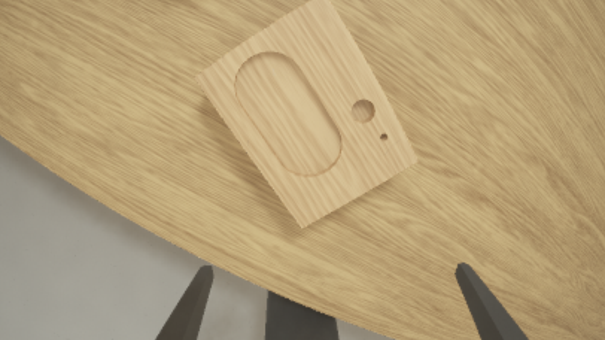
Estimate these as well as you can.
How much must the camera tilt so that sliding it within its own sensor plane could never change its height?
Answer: 22 deg
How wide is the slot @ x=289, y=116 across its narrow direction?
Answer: 4 cm
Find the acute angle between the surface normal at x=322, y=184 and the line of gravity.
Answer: 1 deg
